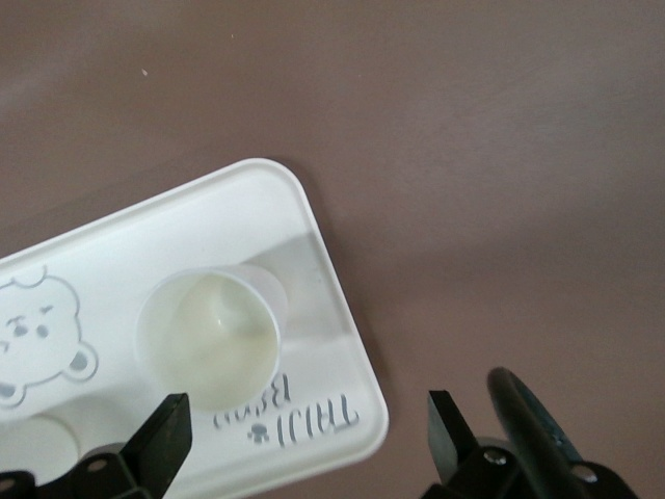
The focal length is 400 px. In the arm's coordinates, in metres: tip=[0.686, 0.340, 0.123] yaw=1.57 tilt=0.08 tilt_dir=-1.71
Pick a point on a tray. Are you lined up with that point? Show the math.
Tray: pixel (156, 238)
Where the gripper would land: (330, 318)
Gap right in the image ~ -0.123 m
Gap up in the image ~ 0.057 m
Image right, in the arm's axes = (cos(yaw), sin(yaw)) = (cos(1.57), sin(1.57)) = (0.001, 1.000)
Image up, in the arm's axes = (-sin(yaw), cos(yaw)) = (-1.000, 0.001)
Move = gap right * image right + gap up * image up = -0.123 * (0.001, 1.000) + 0.057 * (-1.000, 0.001) = (-0.057, -0.123) m
Target = tip + move = (0.686, 0.340) + (-0.057, -0.123) = (0.629, 0.217) m
Length of the move = sqrt((-0.057)**2 + (-0.123)**2) = 0.136 m
Lined up (within 0.02 m)? 0.136 >= 0.02, so no
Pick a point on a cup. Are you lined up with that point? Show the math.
Cup: pixel (208, 338)
Where the gripper would land: (330, 318)
Gap right in the image ~ -0.088 m
Gap up in the image ~ -0.015 m
Image right, in the arm's axes = (cos(yaw), sin(yaw)) = (cos(1.57), sin(1.57)) = (0.001, 1.000)
Image up, in the arm's axes = (-sin(yaw), cos(yaw)) = (-1.000, 0.001)
Move = gap right * image right + gap up * image up = -0.088 * (0.001, 1.000) + (-0.015) * (-1.000, 0.001) = (0.015, -0.088) m
Target = tip + move = (0.686, 0.340) + (0.015, -0.088) = (0.701, 0.252) m
Length of the move = sqrt(0.015**2 + (-0.088)**2) = 0.089 m
Lined up (within 0.02 m)? 0.089 >= 0.02, so no
